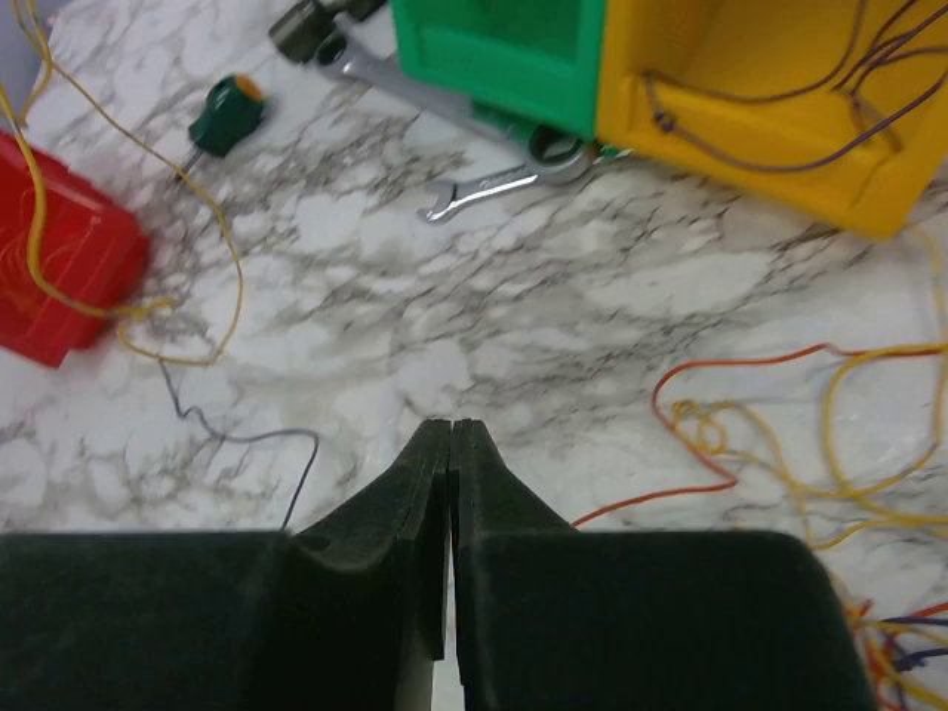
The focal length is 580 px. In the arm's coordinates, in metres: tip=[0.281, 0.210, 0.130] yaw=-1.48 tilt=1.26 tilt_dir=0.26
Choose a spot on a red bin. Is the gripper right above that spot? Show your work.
Red bin: at (59, 267)
Spot straight below the gripper: (591, 486)
Offset right in the image ≈ -0.359 m
Offset up in the image ≈ 0.173 m
Image right, in the arm's axes = (cos(yaw), sin(yaw)) = (cos(-1.48), sin(-1.48)) = (0.091, -0.996)
Image up, in the arm's axes = (-sin(yaw), cos(yaw)) = (0.996, 0.091)
Move = offset right · image right + offset up · image up = -0.359 · (0.091, -0.996) + 0.173 · (0.996, 0.091) = (0.140, 0.373) m
Target = tip + move = (0.281, 0.210) + (0.140, 0.373) = (0.421, 0.583) m
Distance to move = √(0.140² + 0.373²) = 0.398 m
Lined up (within 0.02 m)? 0.398 ≥ 0.02, so no
